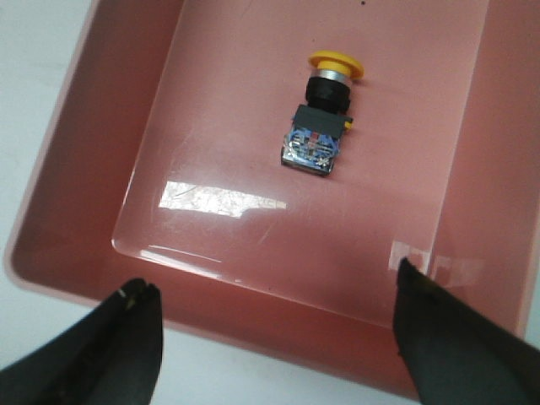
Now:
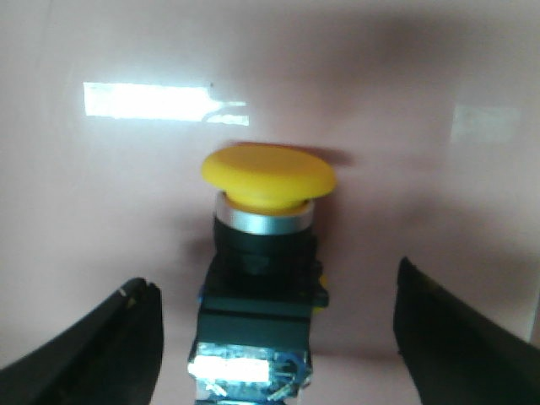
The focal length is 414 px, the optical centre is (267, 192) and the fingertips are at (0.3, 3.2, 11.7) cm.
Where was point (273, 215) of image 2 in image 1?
[338, 72]
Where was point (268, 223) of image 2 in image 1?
[335, 75]
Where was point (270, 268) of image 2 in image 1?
[331, 97]
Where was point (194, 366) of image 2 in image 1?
[286, 138]
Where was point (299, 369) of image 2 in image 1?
[334, 149]
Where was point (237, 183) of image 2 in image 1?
[326, 53]
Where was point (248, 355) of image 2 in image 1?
[313, 136]
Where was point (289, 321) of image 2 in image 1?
[334, 123]
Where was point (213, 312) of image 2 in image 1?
[302, 112]
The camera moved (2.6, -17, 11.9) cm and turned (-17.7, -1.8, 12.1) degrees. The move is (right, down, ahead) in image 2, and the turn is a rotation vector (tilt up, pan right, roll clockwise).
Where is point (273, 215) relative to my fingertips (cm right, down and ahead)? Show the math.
Same point in image 1: (338, 72)
Lens distortion: small
Without the rotation = (338, 72) rotated by (17.7, 1.8, -12.1) degrees = (318, -103)
Shift in y = -103 - 215 = -318 px
Pixels from centre = -103 - 192 = -295 px
Depth = (focal length * move down - pixels from centre * move ahead) / shift = (414 * (-17) - (-295) * 11.9) / (-318) = (-7038 - (-3510.5)) / (-318) = -3527.5 / (-318) = 11.1 cm
Right of the camera = (x - centre x) * depth / focal length = (273 - 267) * 11.1 / 414 = 0.2 cm
Down from the camera = (y - centre y) * depth / focal length = (215 - 192) * 11.1 / 414 = 0.6 cm
From the fingertips = (right, down, depth) - fingertips = (0.2, 0.6, 11.1) - (0.3, 3.2, 11.7) = (-0.1, -2.6, -0.6) cm
Would closing now pinch that exact spot? no
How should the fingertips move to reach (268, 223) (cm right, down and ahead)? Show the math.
Same point in image 1: (335, 75)
Lens distortion: small
Without the rotation = (335, 75) rotated by (17.7, 1.8, -12.1) degrees = (315, -98)
Shift in y = -98 - 223 = -321 px
Pixels from centre = -98 - 192 = -290 px
Depth = (focal length * move down - pixels from centre * move ahead) / shift = (414 * (-17) - (-290) * 11.9) / (-321) = (-7038 - (-3451)) / (-321) = -3587 / (-321) = 11.2 cm
Right of the camera = (x - centre x) * depth / focal length = (268 - 267) * 11.2 / 414 = 0.0 cm
Down from the camera = (y - centre y) * depth / focal length = (223 - 192) * 11.2 / 414 = 0.8 cm
From the fingertips = (right, down, depth) - fingertips = (0.0, 0.8, 11.2) - (0.3, 3.2, 11.7) = (-0.3, -2.4, -0.5) cm
Would closing now pinch that exact spot? no
